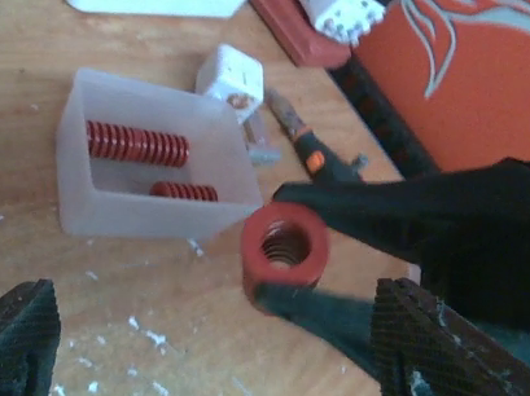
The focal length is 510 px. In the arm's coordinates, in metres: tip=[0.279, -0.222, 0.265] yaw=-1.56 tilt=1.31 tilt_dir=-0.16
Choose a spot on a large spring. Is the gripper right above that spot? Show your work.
Large spring: at (112, 141)
Spot straight below the gripper: below the picture
Offset right in the picture ≈ 0.035 m
Offset up in the picture ≈ 0.241 m
Picture right, in the arm's axes = (cos(yaw), sin(yaw)) = (cos(-1.56), sin(-1.56)) = (0.011, -1.000)
Picture up, in the arm's axes = (-sin(yaw), cos(yaw)) = (1.000, 0.011)
Move = offset right × picture right + offset up × picture up = 0.035 × (0.011, -1.000) + 0.241 × (1.000, 0.011) = (0.241, -0.032) m
New position = tip + move = (0.279, -0.222) + (0.241, -0.032) = (0.520, -0.254) m
Distance to move = √(0.241² + (-0.032)²) = 0.243 m
Lined up (within 0.02 m)? 0.243 ≥ 0.02, so no
